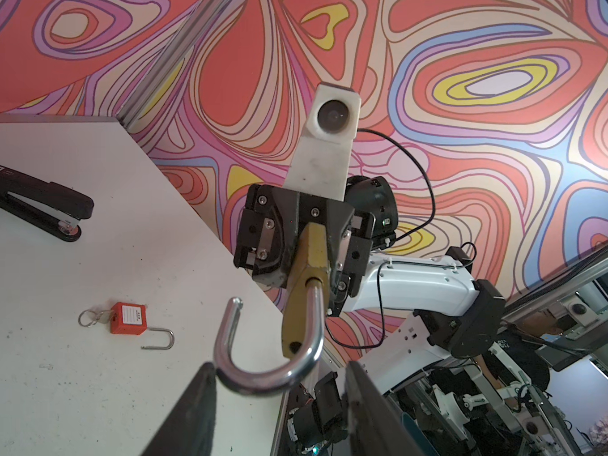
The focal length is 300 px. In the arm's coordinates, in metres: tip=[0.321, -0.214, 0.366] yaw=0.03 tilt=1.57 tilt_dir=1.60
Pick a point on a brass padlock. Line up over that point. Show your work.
Brass padlock: at (306, 261)
Where the gripper would land: below the image
Error right in the image: about 0.001 m
Error up in the image: about 0.046 m
Image right, in the arm's axes = (cos(yaw), sin(yaw)) = (cos(0.03), sin(0.03)) = (1.000, 0.030)
Image up, in the arm's axes = (-sin(yaw), cos(yaw)) = (-0.030, 1.000)
Move = error right * image right + error up * image up = 0.001 * (1.000, 0.030) + 0.046 * (-0.030, 1.000) = (0.000, 0.046) m
Target = tip + move = (0.321, -0.214) + (0.000, 0.046) = (0.321, -0.168) m
Distance to move = sqrt(0.000^2 + 0.046^2) = 0.046 m
Lined up already (within 0.02 m)? 0.046 >= 0.02, so no
